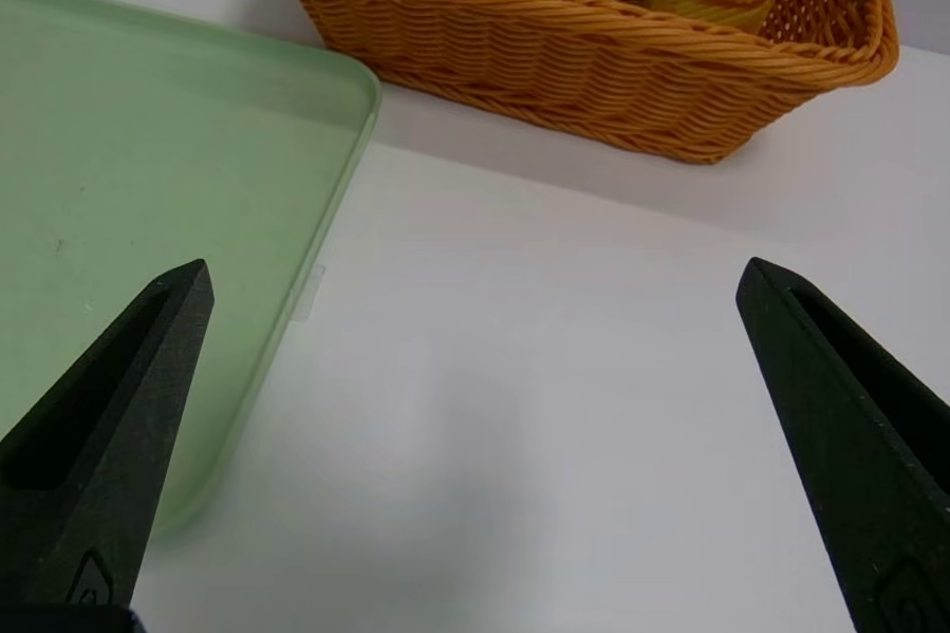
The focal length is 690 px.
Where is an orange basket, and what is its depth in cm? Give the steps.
Pixel: (546, 51)
Endpoints: (328, 44), (897, 44)
Span in pixels = 897 - 328 = 569 px
Actual span ~ 26.0 cm
Distance = focal length * actual span / span in pixels = 690 * 26.0 / 569 = 31.5 cm
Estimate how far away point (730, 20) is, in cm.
35.0
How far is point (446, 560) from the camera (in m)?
0.234
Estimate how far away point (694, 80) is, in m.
0.297
